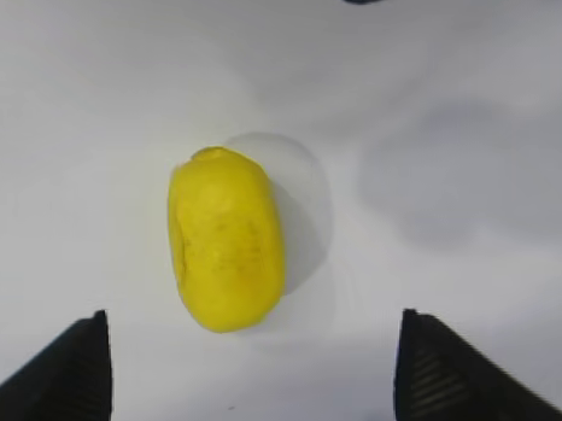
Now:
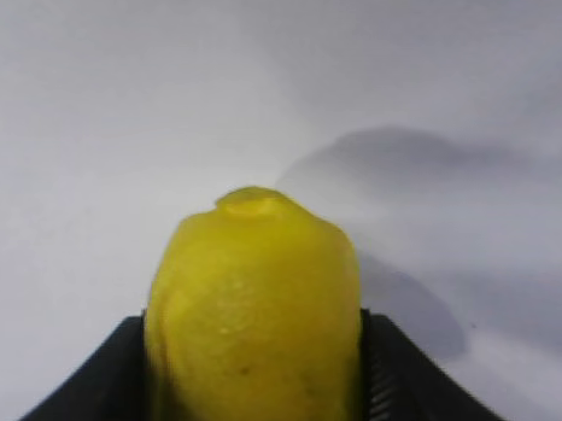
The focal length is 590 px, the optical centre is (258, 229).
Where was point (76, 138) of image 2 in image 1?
[107, 119]
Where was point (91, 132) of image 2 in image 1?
[116, 115]
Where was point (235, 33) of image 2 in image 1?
[205, 53]
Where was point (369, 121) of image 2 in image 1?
[287, 104]
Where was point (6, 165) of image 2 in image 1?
[61, 138]
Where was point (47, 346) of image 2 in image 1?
[86, 260]
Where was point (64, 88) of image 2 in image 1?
[100, 88]
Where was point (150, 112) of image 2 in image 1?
[154, 101]
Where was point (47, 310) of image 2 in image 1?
[86, 234]
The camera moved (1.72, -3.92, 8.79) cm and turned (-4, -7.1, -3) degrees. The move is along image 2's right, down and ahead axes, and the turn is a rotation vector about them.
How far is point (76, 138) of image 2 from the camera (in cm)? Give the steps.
Same point in image 1: (107, 119)
Lens distortion: small
Without the rotation = (107, 119) rotated by (4, 7.1, 3) degrees = (188, 73)
Parallax in x = 188 − 76 = 112 px
Pixels from centre = 188 − 258 = -70 px
Depth = (focal length × move right − pixels from centre × move ahead) ÷ parallax = (590 × 1.72 − (-70) × 8.79) ÷ 112 = (1014.8 − (-615.3)) ÷ 112 = 1630.1 ÷ 112 = 14.6 cm
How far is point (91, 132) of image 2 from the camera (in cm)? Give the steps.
Same point in image 1: (116, 115)
Lens distortion: small
Without the rotation = (116, 115) rotated by (4, 7.1, 3) degrees = (197, 69)
Parallax in x = 197 − 91 = 106 px
Pixels from centre = 197 − 258 = -61 px
Depth = (focal length × move right − pixels from centre × move ahead) ÷ parallax = (590 × 1.72 − (-61) × 8.79) ÷ 106 = (1014.8 − (-536.19)) ÷ 106 = 1550.99 ÷ 106 = 14.6 cm
